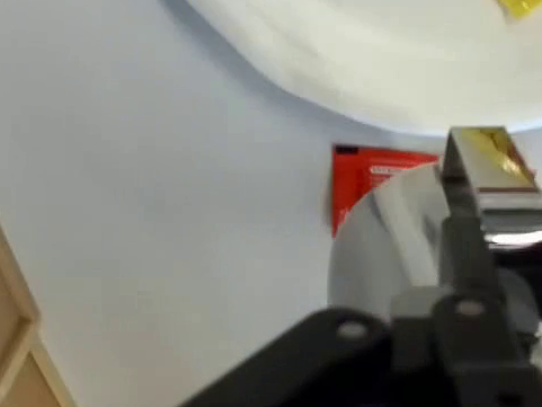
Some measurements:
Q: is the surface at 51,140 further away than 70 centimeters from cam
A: no
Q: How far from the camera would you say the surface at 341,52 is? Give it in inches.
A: About 12.2 inches from the camera.
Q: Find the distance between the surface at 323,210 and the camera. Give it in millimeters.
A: It's roughly 366 millimeters from the lens.
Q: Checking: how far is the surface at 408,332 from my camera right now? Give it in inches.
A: The camera is 5.1 inches from the surface at 408,332.
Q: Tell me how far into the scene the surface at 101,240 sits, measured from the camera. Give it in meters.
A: Approximately 0.395 meters.
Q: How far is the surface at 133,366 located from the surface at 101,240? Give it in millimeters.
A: Estimated: 83 millimeters.
